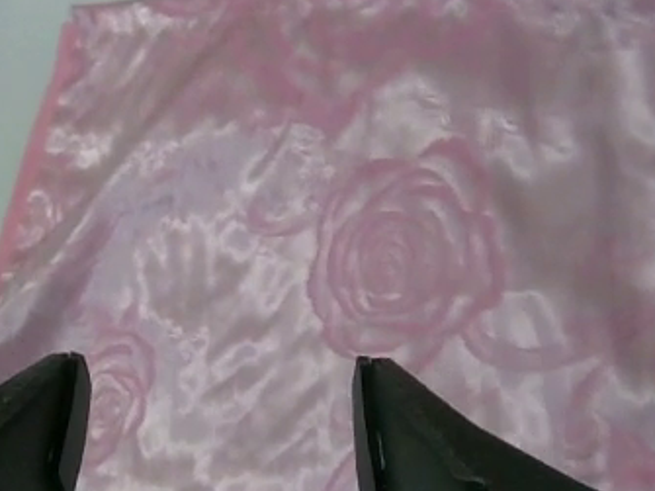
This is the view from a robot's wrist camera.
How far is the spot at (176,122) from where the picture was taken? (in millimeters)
537 millimeters
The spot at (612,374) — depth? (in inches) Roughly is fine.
14 inches
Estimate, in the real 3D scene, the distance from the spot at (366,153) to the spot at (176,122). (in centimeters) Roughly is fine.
15 centimeters
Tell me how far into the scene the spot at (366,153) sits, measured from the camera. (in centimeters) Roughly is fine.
46 centimeters
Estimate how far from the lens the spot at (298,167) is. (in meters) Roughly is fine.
0.48 meters
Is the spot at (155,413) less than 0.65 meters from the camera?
yes
